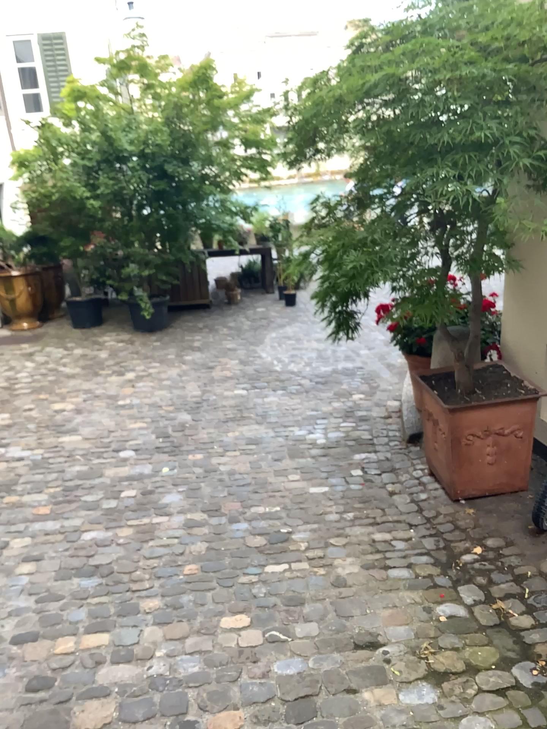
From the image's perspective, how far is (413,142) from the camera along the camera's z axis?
7.70ft

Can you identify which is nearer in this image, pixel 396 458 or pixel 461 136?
pixel 461 136

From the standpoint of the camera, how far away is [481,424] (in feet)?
9.78

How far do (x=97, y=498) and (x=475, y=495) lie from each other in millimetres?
2036

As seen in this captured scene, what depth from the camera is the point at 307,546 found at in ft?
9.33

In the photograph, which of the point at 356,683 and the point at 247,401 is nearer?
the point at 356,683

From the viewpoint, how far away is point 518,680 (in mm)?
1992

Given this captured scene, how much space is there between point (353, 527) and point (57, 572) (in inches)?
54.7

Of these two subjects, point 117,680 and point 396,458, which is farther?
point 396,458

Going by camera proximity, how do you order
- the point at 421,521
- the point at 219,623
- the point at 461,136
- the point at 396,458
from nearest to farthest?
the point at 461,136, the point at 219,623, the point at 421,521, the point at 396,458

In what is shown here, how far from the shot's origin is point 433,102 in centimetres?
221

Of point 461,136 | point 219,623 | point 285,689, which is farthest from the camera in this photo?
point 219,623

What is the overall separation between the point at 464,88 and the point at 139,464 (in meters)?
2.76

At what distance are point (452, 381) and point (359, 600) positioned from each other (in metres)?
1.25

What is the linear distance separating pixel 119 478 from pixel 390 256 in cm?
212

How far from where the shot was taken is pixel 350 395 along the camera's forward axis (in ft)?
16.0

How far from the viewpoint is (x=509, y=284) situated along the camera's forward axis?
358cm

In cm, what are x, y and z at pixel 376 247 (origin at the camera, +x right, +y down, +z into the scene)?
(43, -45, 251)

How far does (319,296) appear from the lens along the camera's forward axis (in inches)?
104

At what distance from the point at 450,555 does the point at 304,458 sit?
1.28 metres

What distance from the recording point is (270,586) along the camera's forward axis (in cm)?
255

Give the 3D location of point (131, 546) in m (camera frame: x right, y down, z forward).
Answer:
(-0.67, 0.90, 2.89)

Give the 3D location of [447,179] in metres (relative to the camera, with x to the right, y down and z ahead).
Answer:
(0.65, -0.66, 2.27)
